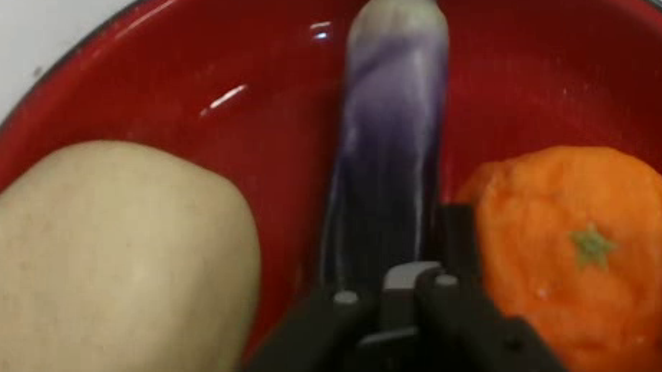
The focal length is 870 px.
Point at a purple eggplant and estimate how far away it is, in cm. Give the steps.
Location: (382, 201)
Edge pixels: (343, 107), (442, 120)
Apparent size = sqrt((442 - 343)**2 + (120 - 107)**2) = 100 px
Actual size ~ 2.7 cm
Distance from the camera = focal length * actual size / apparent size = 870 * 2.7 / 100 = 23.5 cm
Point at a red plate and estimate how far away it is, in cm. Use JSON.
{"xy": [216, 72], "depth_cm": 27.3}
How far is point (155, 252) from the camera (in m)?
0.201
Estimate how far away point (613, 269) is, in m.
0.163
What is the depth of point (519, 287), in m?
0.161
